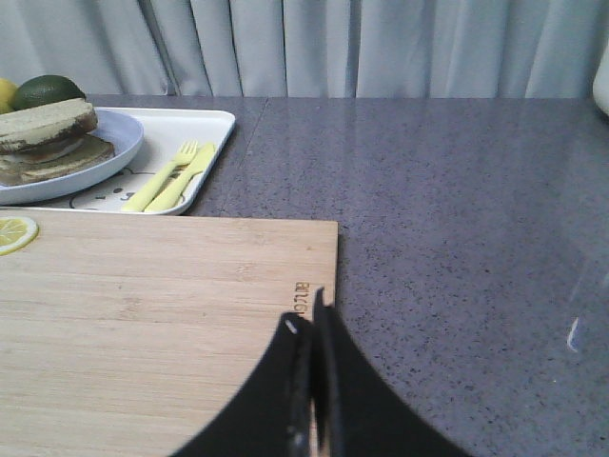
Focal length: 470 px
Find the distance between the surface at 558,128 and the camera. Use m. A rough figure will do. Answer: About 0.61 m.
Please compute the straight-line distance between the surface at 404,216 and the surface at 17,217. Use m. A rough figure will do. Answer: approx 0.35 m
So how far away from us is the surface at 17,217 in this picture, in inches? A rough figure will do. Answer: 17 in or so.
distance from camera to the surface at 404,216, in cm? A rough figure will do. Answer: The surface at 404,216 sits about 45 cm away.
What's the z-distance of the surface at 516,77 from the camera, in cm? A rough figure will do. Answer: 69 cm from the camera.
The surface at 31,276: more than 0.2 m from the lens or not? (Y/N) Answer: Y.
